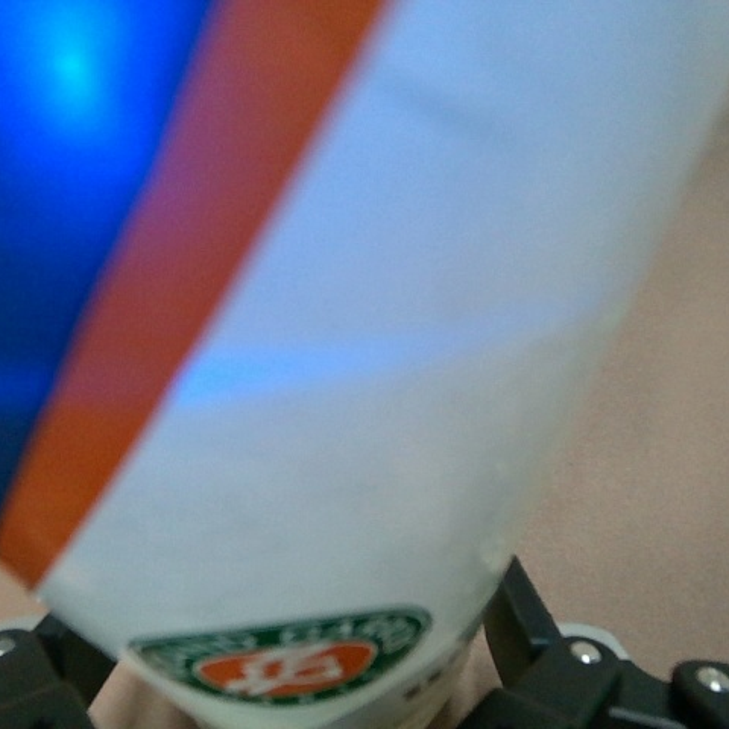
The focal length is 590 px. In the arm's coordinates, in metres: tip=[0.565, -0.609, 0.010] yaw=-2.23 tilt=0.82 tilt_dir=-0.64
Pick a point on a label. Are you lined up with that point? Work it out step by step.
Label: pixel (307, 661)
Where the gripper would land if lowered straight down: (314, 593)
Gap right in the picture ~ 0.007 m
Gap up in the picture ~ -0.039 m
Picture right, in the arm's axes = (cos(yaw), sin(yaw)) = (cos(-2.23), sin(-2.23)) = (-0.612, -0.790)
Picture up, in the arm's axes = (-sin(yaw), cos(yaw)) = (0.790, -0.612)
Move = gap right * picture right + gap up * picture up = 0.007 * (-0.612, -0.790) + (-0.039) * (0.790, -0.612) = (-0.035, 0.018) m
Goal = tip + move = (0.565, -0.609) + (-0.035, 0.018) = (0.530, -0.591) m
Length of the move = sqrt((-0.035)**2 + 0.018**2) = 0.039 m
Lined up (within 0.02 m)? 0.039 >= 0.02, so no
